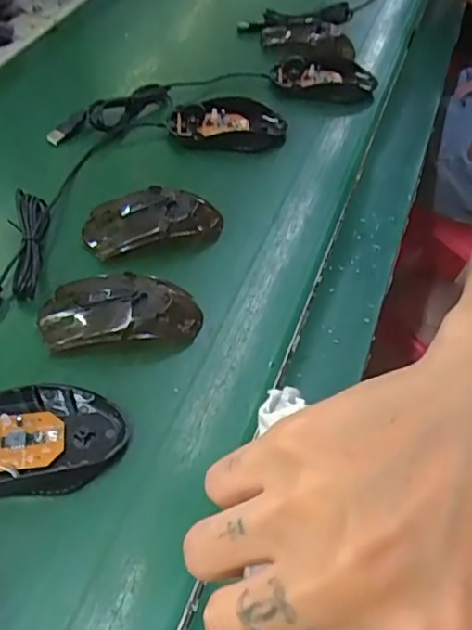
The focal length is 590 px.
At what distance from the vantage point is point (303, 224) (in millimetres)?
505

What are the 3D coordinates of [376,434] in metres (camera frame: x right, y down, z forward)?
(0.039, 0.033, 0.164)

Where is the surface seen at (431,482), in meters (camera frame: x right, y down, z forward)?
(0.050, 0.043, 0.151)

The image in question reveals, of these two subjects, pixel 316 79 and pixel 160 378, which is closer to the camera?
pixel 160 378

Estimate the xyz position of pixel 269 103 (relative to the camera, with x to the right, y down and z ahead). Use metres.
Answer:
(0.034, -0.215, 0.600)

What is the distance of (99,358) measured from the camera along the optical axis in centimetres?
39.5

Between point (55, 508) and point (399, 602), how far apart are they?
0.25 metres

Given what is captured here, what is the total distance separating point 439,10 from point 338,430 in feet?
2.48

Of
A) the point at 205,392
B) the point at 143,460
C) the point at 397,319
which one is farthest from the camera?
the point at 397,319

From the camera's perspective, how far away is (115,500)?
1.119 feet

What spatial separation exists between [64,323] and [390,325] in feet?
2.85

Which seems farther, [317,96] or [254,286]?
[317,96]

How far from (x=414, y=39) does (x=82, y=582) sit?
27.95 inches

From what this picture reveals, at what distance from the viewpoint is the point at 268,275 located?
463mm

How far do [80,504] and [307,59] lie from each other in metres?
0.51

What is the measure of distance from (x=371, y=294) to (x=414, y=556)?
1.083 ft

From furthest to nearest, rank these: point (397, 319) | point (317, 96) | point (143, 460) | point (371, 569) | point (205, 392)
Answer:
point (397, 319) → point (317, 96) → point (205, 392) → point (143, 460) → point (371, 569)

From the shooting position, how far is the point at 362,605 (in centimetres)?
14.0

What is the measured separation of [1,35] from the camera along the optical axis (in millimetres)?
651

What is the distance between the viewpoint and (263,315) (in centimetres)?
43.9

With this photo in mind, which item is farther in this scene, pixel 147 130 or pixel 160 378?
pixel 147 130

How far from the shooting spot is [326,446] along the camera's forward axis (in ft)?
0.54

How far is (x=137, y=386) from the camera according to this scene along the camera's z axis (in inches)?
15.20
